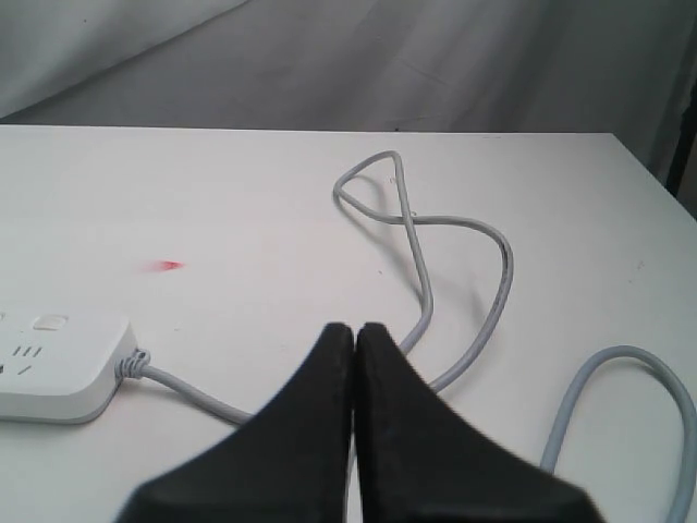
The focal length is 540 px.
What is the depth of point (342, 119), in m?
0.957
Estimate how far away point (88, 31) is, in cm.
86.1
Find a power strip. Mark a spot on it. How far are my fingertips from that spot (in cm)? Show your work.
Where the fingertips would meet: at (354, 388), depth ≈ 12.0 cm
Power strip: at (59, 354), depth ≈ 32.0 cm
Forward = object depth - fingertip depth = 32.0 - 12.0 = 20.0 cm
Right of the fingertips ≈ -17.1 cm
Down from the fingertips ≈ 3.5 cm
Total distance = √(forward² + right² + down²) = √(20.0² + (-17.1)² + 3.5²) = 26.5 cm
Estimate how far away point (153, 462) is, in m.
0.298
